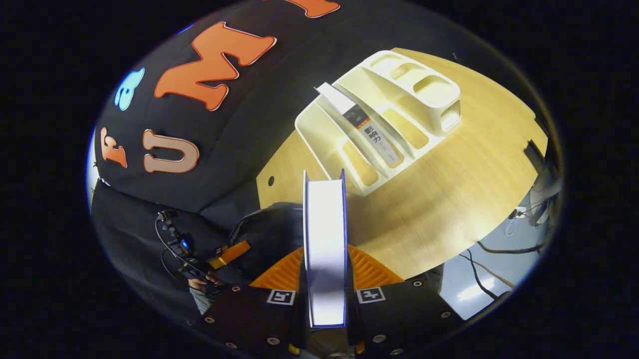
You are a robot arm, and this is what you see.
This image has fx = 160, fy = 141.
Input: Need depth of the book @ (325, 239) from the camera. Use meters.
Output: Approximately 0.113 m
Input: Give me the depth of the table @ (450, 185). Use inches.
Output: Approximately 10.5 in
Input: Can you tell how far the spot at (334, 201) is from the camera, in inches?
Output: Approximately 4.8 in
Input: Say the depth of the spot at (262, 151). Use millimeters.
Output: Approximately 725 mm
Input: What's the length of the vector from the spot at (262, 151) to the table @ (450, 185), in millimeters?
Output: Approximately 748 mm
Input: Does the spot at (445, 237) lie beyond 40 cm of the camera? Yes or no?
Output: No
